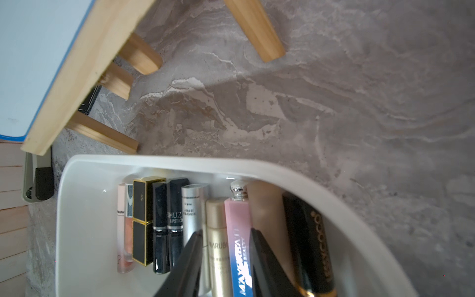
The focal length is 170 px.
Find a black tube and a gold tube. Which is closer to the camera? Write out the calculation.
Black tube: at (310, 231), depth: about 8.9 cm
Gold tube: at (217, 226), depth: about 11.7 cm
Comparison: 8.9 < 11.7
Closer: black tube
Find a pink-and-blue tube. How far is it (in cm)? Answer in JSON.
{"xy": [236, 221], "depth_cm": 10.8}
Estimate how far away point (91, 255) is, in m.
0.168
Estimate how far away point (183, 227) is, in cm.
13.2
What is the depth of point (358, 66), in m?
0.098
